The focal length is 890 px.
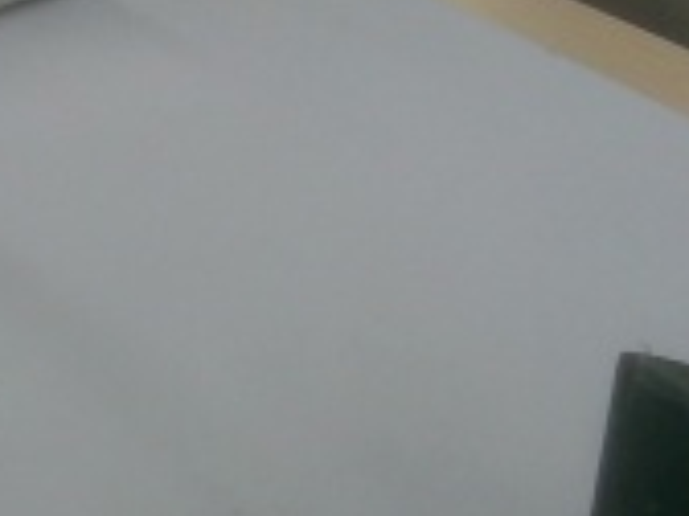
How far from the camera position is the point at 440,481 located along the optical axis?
0.779ft

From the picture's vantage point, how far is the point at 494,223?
32.3 cm

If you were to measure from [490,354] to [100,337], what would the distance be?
0.380 feet

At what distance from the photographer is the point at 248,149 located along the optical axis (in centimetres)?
33.5

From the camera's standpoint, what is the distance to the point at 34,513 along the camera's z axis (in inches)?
8.14

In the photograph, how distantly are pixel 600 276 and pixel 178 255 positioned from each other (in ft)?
0.452

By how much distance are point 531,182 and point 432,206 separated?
4.2cm

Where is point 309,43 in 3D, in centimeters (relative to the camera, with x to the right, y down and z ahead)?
(-1.7, -9.3, 39.9)

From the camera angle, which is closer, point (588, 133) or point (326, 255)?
point (326, 255)

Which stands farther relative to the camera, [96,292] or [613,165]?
[613,165]

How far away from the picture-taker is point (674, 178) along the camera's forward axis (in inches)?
14.10

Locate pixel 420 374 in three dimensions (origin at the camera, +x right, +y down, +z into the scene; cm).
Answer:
(2.1, 3.4, 26.5)

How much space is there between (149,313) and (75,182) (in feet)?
0.231

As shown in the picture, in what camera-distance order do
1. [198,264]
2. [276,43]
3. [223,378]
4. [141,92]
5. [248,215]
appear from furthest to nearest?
[276,43] → [141,92] → [248,215] → [198,264] → [223,378]

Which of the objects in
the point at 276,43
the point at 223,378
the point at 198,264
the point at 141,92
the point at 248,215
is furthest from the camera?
the point at 276,43

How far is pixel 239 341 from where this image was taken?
0.262 meters

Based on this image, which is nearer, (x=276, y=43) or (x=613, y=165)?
(x=613, y=165)

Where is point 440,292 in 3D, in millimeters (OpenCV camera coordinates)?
(29, 12, 292)

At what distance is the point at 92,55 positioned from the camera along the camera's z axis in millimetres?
369

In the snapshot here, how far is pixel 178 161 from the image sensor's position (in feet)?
1.062

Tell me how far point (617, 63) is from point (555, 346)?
22.5 cm

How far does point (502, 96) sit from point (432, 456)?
0.621 feet

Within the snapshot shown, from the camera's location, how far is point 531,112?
0.380m
